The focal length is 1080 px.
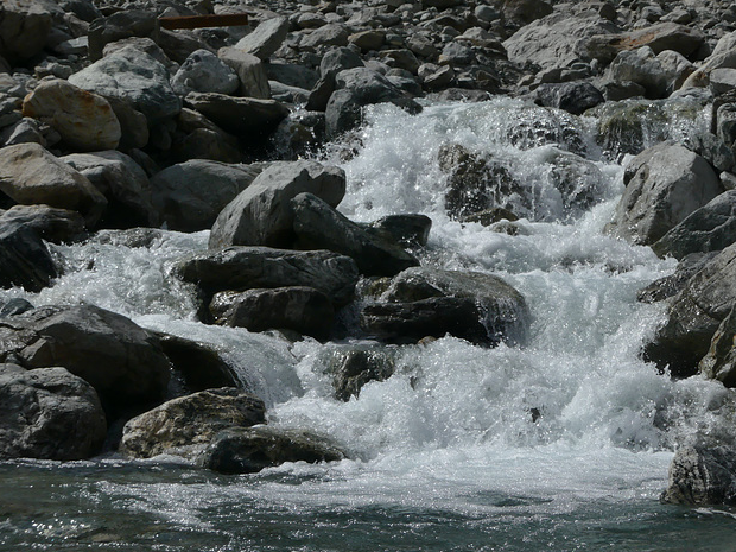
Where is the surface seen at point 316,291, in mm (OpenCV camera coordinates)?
(-527, 158, 11072)

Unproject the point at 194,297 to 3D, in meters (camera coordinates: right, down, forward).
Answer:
(-1.85, 0.23, 11.56)

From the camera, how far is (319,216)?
12299 mm

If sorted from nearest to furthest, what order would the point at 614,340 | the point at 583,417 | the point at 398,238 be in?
the point at 583,417
the point at 614,340
the point at 398,238

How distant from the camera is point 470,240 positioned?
14.0 metres

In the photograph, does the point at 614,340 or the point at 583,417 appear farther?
the point at 614,340

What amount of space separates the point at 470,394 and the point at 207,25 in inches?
703

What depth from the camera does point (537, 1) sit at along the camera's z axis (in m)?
29.8

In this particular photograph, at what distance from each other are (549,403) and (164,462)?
3334mm

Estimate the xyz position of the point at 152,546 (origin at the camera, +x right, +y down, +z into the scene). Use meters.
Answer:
(-1.07, 1.35, 5.41)

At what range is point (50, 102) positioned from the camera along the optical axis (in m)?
15.2

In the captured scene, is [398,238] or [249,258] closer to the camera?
[249,258]

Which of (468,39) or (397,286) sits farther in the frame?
(468,39)

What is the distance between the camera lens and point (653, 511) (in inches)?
254

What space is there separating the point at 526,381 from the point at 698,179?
5799 mm

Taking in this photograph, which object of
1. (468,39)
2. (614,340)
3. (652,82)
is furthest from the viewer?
(468,39)

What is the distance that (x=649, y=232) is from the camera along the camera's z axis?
1378cm

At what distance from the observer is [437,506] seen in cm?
654

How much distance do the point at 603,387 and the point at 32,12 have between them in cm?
1444

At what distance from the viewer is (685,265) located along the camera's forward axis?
12.0 m

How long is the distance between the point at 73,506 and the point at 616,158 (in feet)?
40.8

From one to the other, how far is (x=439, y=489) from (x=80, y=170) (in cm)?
874

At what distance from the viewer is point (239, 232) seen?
12396mm
